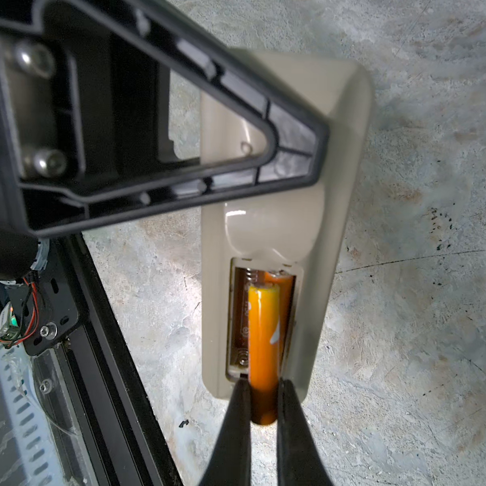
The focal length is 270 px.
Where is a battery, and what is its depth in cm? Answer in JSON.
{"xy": [263, 333], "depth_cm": 8.3}
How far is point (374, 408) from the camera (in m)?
0.203
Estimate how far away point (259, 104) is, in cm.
6.6
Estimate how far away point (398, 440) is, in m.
0.197
